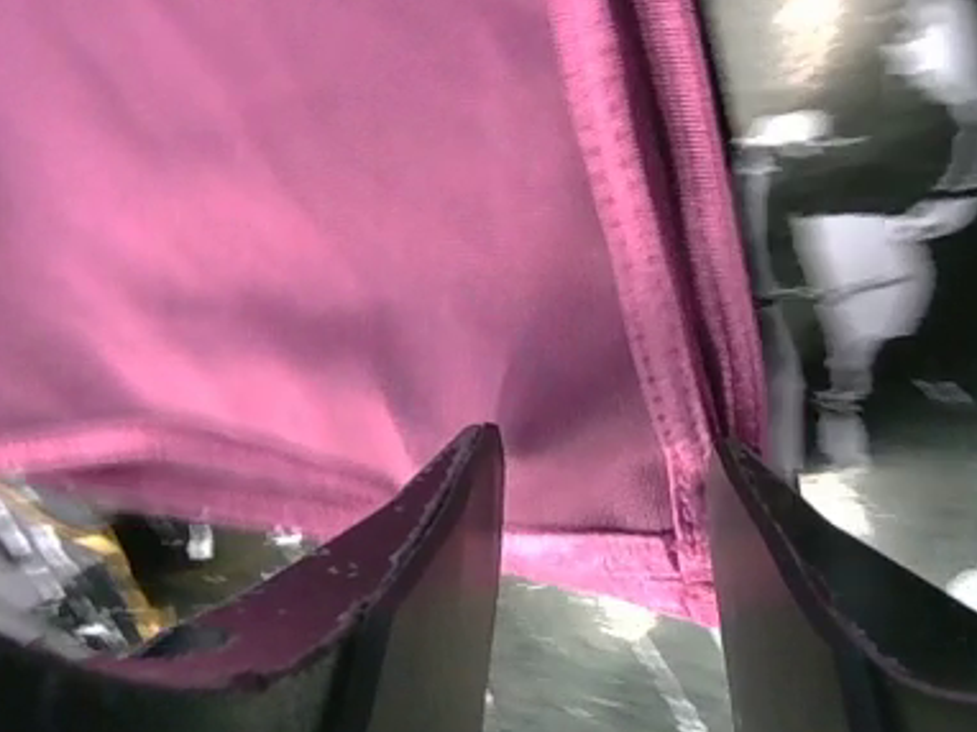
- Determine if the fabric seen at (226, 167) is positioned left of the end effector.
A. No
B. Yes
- B
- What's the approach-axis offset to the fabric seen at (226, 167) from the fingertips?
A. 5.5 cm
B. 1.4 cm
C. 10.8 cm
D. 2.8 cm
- A
